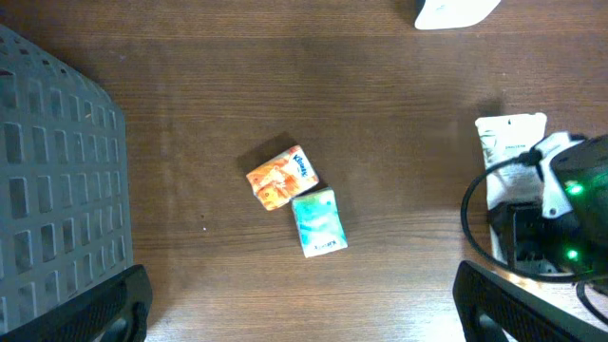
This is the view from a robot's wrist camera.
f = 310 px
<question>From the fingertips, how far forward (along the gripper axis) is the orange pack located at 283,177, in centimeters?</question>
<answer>26.1 centimeters.</answer>
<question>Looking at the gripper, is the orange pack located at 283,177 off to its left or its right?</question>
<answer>Left.</answer>
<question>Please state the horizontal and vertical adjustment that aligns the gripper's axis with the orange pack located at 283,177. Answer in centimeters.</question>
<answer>Left by 2.6 centimeters, down by 9.8 centimeters.</answer>
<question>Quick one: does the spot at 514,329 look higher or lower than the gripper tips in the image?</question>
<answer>Lower.</answer>
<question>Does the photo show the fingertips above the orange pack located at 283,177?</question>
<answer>No.</answer>
